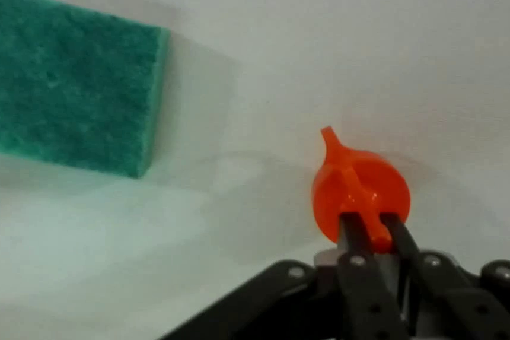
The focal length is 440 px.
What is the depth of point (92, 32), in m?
0.162
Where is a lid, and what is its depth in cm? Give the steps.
Location: (360, 187)
Edge pixels: (313, 180), (410, 203)
Span in pixels = √((410 − 313)² + (203 − 180)²) = 100 px
True span ≈ 4.3 cm
Distance = focal length × true span ÷ span in pixels = 440 × 4.3 ÷ 100 = 18.9 cm
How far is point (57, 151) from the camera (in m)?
0.172
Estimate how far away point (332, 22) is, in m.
0.189
